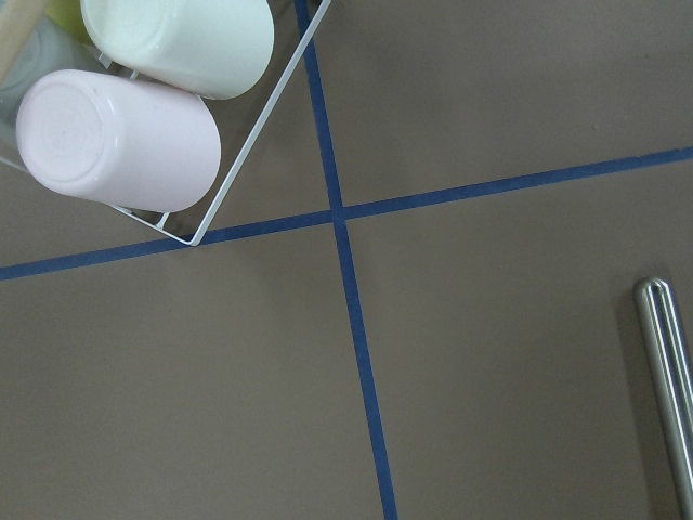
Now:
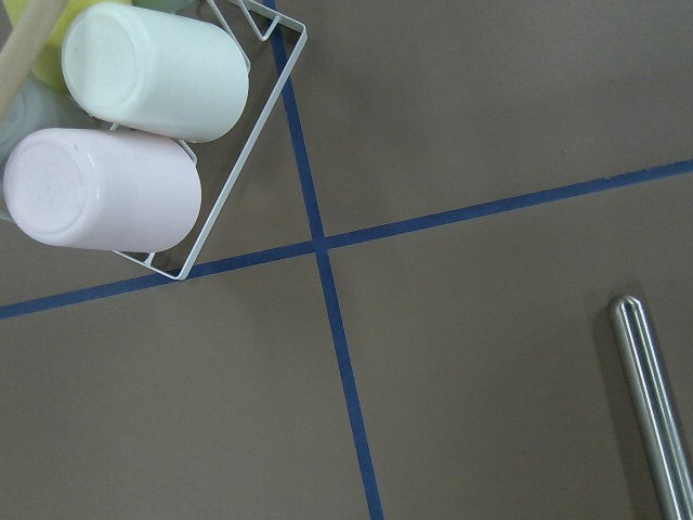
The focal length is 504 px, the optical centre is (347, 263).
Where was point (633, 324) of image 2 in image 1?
[660, 307]
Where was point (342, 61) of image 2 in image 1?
[368, 24]
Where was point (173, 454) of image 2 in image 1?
[181, 423]
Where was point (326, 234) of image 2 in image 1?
[345, 204]
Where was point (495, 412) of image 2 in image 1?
[512, 392]
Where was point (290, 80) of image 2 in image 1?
[313, 42]
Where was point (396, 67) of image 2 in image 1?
[424, 33]
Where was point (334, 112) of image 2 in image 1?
[357, 77]
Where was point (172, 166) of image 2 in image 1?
[192, 119]
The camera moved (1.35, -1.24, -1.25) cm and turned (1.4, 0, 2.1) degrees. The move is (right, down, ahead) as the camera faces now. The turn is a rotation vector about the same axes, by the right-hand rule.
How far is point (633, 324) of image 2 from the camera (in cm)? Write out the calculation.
In image 1: (660, 307)
Lens distortion: small
Corrected for the turn = (660, 307) rotated by (-1.4, 0, -2.1) degrees = (662, 308)
Disparity in x = 662 - 633 = 29 px
Pixels from centre = 662 - 347 = 315 px
Depth = (focal length * move right - pixels from centre * move ahead) / disparity = (504 * 1.35 - 315 * (-1.25)) / 29 = (680.4 - (-393.75)) / 29 = 1074.15 / 29 = 37.0 cm
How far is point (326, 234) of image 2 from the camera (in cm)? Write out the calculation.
In image 1: (345, 204)
Lens distortion: small
Corrected for the turn = (345, 204) rotated by (-1.4, 0, -2.1) degrees = (343, 217)
Disparity in x = 343 - 326 = 17 px
Pixels from centre = 343 - 347 = -4 px
Depth = (focal length * move right - pixels from centre * move ahead) / disparity = (504 * 1.35 - (-4) * (-1.25)) / 17 = (680.4 - 5) / 17 = 675.4 / 17 = 39.7 cm
